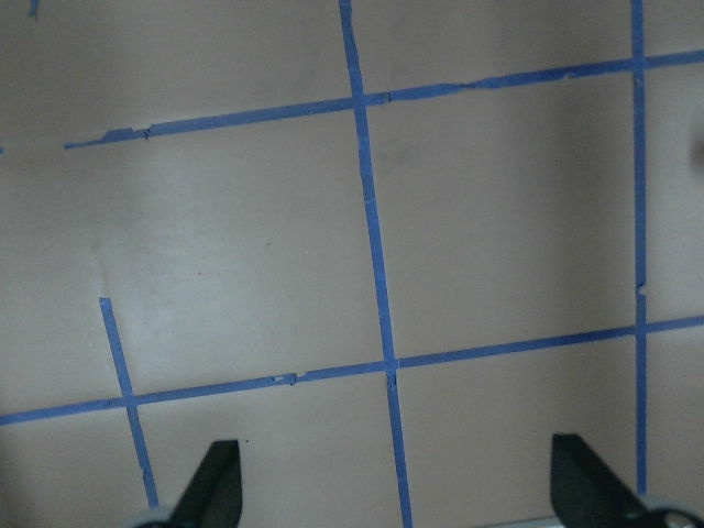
please estimate depth for point <186, 358>
~47.4 cm
Which of point <575, 44> or point <385, 446> is the shorter distance from the camera?
point <575, 44>
How far would I have to move to get from point <575, 44> to point <569, 167> in a straight line?
~10.2 cm
